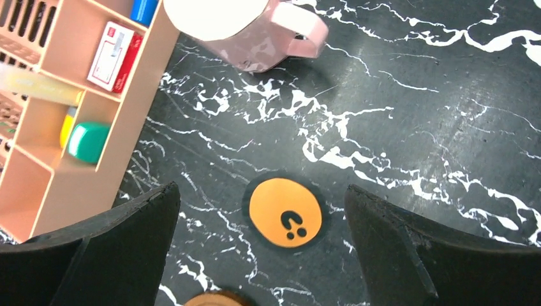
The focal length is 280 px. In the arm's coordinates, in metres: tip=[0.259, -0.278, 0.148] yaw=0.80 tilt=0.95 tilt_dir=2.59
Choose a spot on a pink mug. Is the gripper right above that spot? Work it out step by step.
Pink mug: pixel (259, 43)
Where the gripper would land: (300, 178)
Error right in the picture ≈ -0.016 m
Error up in the picture ≈ 0.101 m
Picture right, in the arm's axes = (cos(yaw), sin(yaw)) = (cos(0.80), sin(0.80)) = (0.697, 0.717)
Picture up, in the arm's axes = (-sin(yaw), cos(yaw)) = (-0.717, 0.697)
Move = error right × picture right + error up × picture up = -0.016 × (0.697, 0.717) + 0.101 × (-0.717, 0.697) = (-0.084, 0.059) m
New position = tip + move = (0.259, -0.278) + (-0.084, 0.059) = (0.175, -0.219) m
Distance to move = √((-0.084)² + 0.059²) = 0.103 m
Lined up (within 0.02 m)? 0.103 ≥ 0.02, so no
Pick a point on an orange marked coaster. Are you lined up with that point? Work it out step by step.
Orange marked coaster: pixel (282, 201)
Where the gripper would land: (300, 178)
Error right in the picture ≈ -0.018 m
Error up in the picture ≈ -0.023 m
Picture right, in the arm's axes = (cos(yaw), sin(yaw)) = (cos(0.80), sin(0.80)) = (0.697, 0.717)
Picture up, in the arm's axes = (-sin(yaw), cos(yaw)) = (-0.717, 0.697)
Move = error right × picture right + error up × picture up = -0.018 × (0.697, 0.717) + (-0.023) × (-0.717, 0.697) = (0.004, -0.029) m
New position = tip + move = (0.259, -0.278) + (0.004, -0.029) = (0.263, -0.307) m
Distance to move = √(0.004² + (-0.029)²) = 0.029 m
Lined up (within 0.02 m)? 0.029 ≥ 0.02, so no
